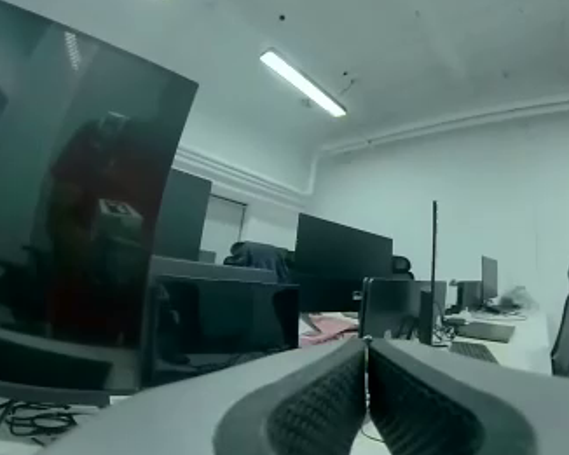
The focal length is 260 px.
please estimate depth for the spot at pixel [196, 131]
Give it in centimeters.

309.4cm

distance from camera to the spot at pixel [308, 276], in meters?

0.955m

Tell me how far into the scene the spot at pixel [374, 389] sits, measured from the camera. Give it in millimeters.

97mm

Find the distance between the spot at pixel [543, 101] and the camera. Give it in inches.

59.7in

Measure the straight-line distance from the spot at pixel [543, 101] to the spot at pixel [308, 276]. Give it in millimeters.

2700mm

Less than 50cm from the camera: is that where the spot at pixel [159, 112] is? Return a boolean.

true

